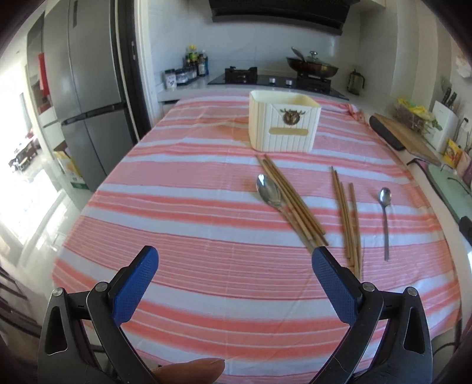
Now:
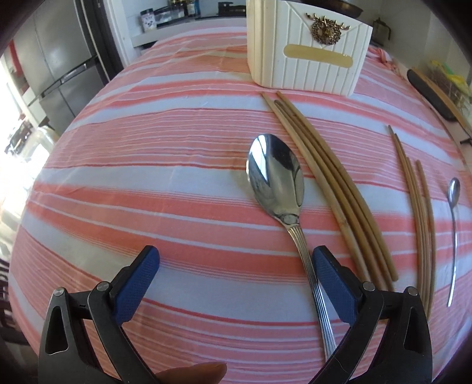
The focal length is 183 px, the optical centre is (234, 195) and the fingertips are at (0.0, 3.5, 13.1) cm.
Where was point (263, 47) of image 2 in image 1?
[258, 129]
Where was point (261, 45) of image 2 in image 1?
[256, 128]
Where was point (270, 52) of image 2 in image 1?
[261, 132]
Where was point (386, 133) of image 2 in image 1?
[328, 171]
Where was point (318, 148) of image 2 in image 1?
[283, 182]
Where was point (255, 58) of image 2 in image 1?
[253, 134]
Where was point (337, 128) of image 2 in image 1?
[295, 172]
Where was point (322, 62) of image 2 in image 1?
[290, 135]
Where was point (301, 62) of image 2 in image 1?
[278, 136]
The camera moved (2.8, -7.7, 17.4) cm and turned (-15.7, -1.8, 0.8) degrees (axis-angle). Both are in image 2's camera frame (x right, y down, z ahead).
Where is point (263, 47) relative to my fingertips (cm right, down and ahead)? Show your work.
In image 1: (258, 129)
Lens distortion: too large to triangulate
Depth ≈ 15.9 cm
Right of the camera ≈ 3.4 cm
Down from the camera ≈ -17.2 cm
From the fingertips = (right, down, depth) − fingertips = (3.4, -17.2, 15.9) − (0.0, 3.5, 13.1) = (3.4, -20.7, 2.8) cm
Between the fingers? no
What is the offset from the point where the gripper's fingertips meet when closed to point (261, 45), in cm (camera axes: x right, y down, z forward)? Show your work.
In image 1: (256, 128)
Lens distortion: too large to triangulate
Depth ≈ 15.8 cm
Right of the camera ≈ 3.1 cm
Down from the camera ≈ -17.5 cm
From the fingertips = (right, down, depth) − fingertips = (3.1, -17.5, 15.8) − (0.0, 3.5, 13.1) = (3.1, -21.0, 2.7) cm
Between the fingers? no
